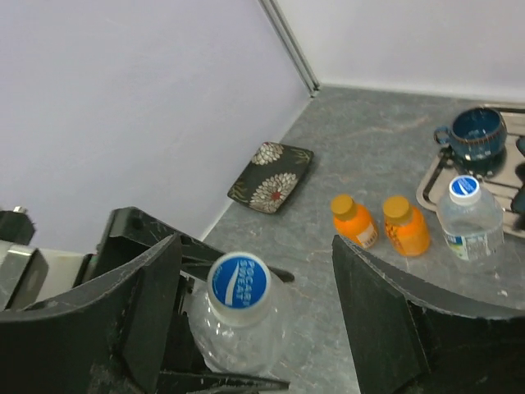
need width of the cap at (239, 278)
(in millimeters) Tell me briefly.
The cap at (239, 278) has a width of 28mm.
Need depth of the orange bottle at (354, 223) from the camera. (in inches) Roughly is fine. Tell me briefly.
The depth of the orange bottle at (354, 223) is 21in.
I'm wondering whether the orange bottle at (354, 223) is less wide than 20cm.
Yep.
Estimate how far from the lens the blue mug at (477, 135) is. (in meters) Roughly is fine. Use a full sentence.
Along the camera's viewing axis, the blue mug at (477, 135) is 0.58m out.
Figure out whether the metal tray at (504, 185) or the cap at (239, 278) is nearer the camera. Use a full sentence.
Of the cap at (239, 278) and the metal tray at (504, 185), the shallower in depth is the cap.
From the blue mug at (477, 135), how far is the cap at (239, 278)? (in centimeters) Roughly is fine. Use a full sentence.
distance from the blue mug at (477, 135) to the cap at (239, 278) is roughly 61cm
